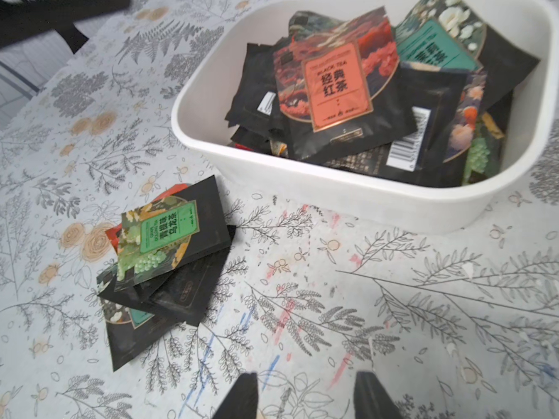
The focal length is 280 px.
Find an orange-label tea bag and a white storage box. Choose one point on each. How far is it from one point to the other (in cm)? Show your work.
Orange-label tea bag: pixel (338, 92), depth ≈ 17.6 cm
White storage box: pixel (380, 203), depth ≈ 16.1 cm
Offset across the image ≈ 7.0 cm
Depth offset = 17.6 - 16.1 = 1.5 cm
Distance = sqrt(offset across the image^2 + depth offset^2) = sqrt(7.0^2 + 1.5^2) = 7.2 cm
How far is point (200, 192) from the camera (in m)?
0.238
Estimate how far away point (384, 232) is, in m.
0.200
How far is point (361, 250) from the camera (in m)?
0.199
